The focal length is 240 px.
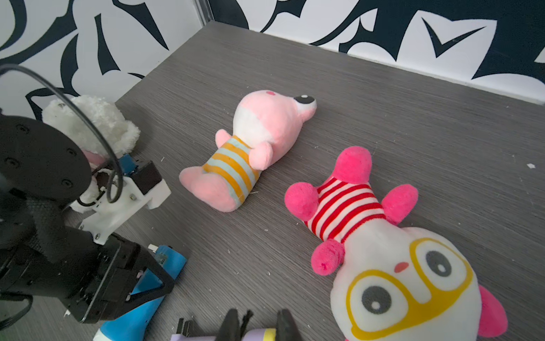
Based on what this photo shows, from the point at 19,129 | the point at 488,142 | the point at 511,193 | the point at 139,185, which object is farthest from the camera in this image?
the point at 488,142

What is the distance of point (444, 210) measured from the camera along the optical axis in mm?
293

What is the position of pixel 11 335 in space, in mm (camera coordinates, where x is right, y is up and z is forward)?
(-362, -213, 297)

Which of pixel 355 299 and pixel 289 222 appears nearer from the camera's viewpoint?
pixel 355 299

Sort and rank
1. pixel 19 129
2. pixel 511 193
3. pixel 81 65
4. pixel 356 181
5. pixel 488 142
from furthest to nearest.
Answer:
1. pixel 81 65
2. pixel 488 142
3. pixel 511 193
4. pixel 356 181
5. pixel 19 129

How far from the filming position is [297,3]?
19.92 inches

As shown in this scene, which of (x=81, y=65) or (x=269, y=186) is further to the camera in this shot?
(x=81, y=65)

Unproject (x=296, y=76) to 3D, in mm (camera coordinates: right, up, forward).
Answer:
(46, 173, 487)

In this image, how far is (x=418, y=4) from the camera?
389 millimetres

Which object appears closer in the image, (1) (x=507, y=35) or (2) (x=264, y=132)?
(2) (x=264, y=132)

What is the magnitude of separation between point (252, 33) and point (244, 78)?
17.2 centimetres

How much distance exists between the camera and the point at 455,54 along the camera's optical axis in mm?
399

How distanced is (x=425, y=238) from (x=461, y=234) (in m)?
0.10

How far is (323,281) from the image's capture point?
0.27m

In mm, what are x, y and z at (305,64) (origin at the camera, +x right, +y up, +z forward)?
(67, 203, 504)

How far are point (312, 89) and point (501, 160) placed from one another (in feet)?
0.96

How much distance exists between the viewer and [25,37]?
444mm

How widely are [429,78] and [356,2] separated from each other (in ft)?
0.58

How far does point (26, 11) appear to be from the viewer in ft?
1.43

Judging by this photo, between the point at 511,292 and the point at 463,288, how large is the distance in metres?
0.11

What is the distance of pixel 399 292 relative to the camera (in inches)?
7.24

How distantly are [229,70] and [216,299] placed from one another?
1.456 feet

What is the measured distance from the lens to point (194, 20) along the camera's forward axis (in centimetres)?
69.1
